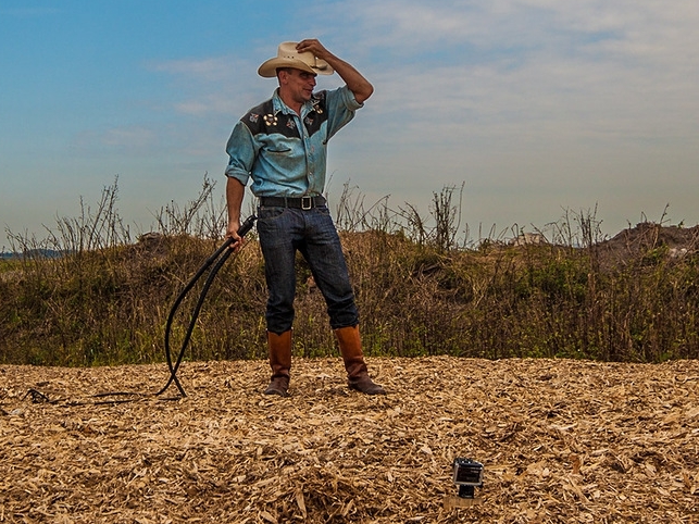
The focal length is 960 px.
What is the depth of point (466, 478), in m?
3.865
